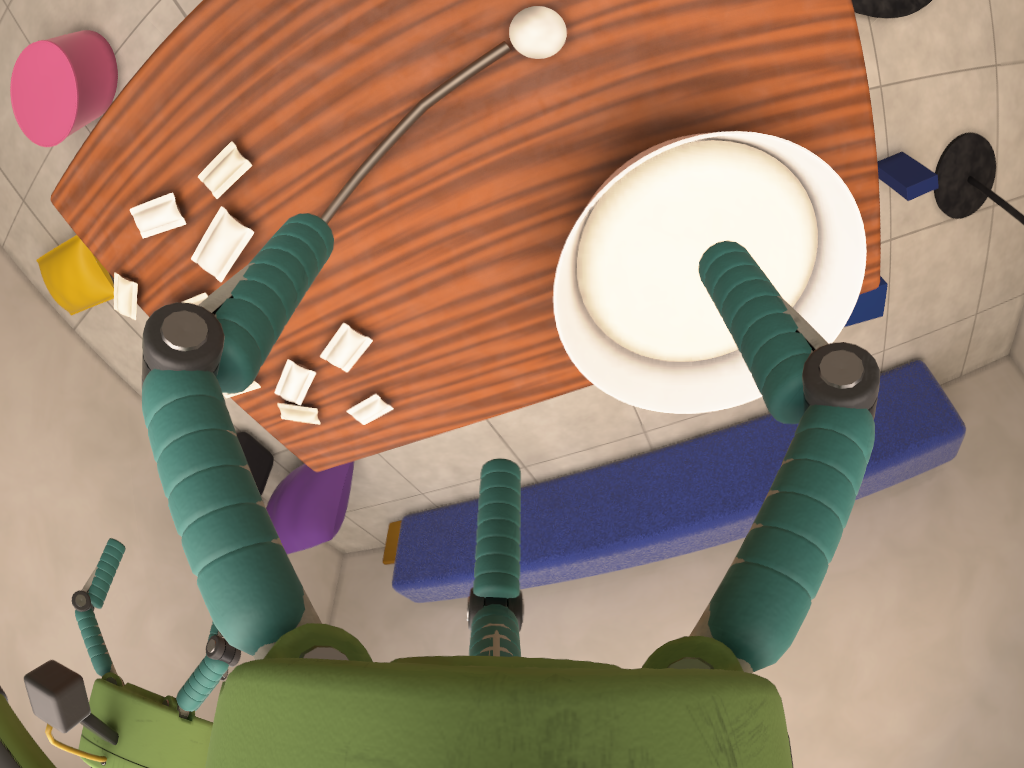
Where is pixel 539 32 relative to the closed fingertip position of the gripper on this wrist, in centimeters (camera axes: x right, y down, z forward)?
(3.2, -40.0, 34.1)

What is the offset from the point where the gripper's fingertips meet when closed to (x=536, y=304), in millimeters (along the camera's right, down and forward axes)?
(40, -115, 650)

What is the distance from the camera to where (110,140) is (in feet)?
1.75

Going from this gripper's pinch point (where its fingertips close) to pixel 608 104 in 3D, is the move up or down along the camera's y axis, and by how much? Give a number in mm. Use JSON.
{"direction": "up", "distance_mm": 347}

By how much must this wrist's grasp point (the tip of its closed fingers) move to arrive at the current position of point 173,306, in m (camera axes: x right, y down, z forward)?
(-0.054, 0.000, -0.064)

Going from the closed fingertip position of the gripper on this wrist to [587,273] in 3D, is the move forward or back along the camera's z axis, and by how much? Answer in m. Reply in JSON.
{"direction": "forward", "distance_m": 0.522}

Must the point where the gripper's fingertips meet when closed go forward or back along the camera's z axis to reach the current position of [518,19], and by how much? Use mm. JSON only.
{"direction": "forward", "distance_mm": 334}

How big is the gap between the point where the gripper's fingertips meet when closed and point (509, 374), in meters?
0.76

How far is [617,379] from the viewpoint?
0.72 meters

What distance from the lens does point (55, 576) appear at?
1319mm

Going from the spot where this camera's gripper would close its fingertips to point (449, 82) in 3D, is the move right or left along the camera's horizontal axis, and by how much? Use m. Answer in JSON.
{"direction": "left", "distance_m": 0.077}

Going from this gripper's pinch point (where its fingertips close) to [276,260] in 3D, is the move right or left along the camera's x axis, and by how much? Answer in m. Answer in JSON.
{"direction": "left", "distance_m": 0.046}

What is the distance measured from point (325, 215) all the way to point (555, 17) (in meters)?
0.42

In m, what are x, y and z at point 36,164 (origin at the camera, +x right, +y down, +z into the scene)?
(-1.880, -0.868, 1.133)

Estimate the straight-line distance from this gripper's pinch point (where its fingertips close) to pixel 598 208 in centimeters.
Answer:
51.5

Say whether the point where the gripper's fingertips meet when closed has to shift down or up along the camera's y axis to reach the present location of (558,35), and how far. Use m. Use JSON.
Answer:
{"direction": "up", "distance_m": 0.397}

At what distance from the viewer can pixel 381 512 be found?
2691 millimetres

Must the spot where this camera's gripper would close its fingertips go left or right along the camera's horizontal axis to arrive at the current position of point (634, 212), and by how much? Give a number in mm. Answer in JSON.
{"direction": "right", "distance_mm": 153}

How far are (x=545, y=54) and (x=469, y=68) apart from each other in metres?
0.09
